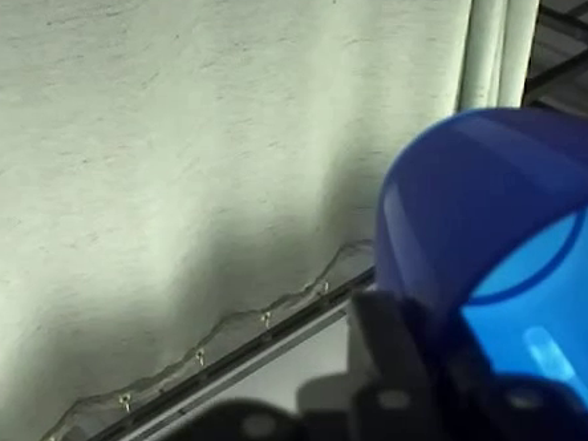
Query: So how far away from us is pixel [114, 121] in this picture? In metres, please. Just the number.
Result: 1.313
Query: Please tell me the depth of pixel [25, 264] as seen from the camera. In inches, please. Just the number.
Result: 51.9
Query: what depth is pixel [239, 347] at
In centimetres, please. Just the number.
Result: 181.4
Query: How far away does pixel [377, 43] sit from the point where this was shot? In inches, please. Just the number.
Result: 66.2
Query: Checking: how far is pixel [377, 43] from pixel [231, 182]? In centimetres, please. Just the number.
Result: 36.2
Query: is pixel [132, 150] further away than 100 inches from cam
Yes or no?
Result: No.
